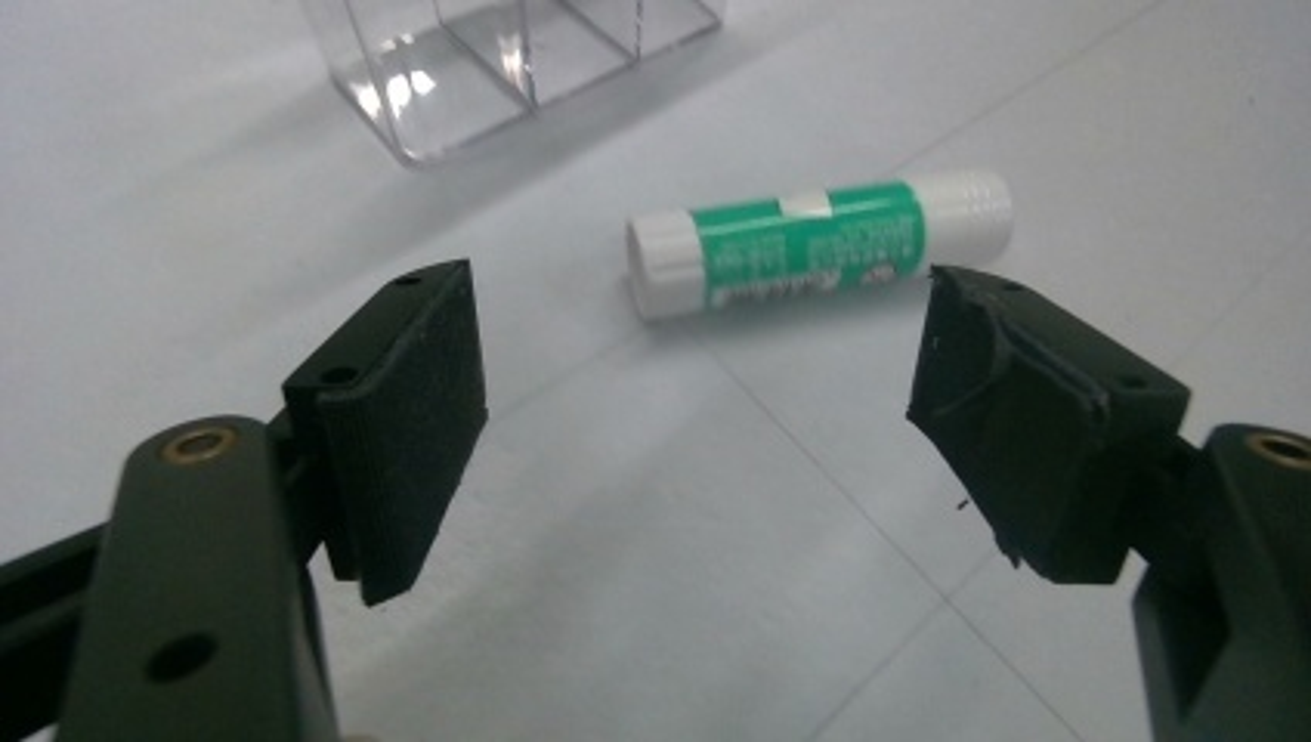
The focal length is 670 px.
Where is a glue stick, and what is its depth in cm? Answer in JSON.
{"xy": [848, 239], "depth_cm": 16.2}
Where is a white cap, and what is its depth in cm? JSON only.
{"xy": [963, 199], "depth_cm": 16.8}
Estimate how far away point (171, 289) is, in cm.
17.0
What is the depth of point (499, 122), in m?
0.208
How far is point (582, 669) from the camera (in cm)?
13.0
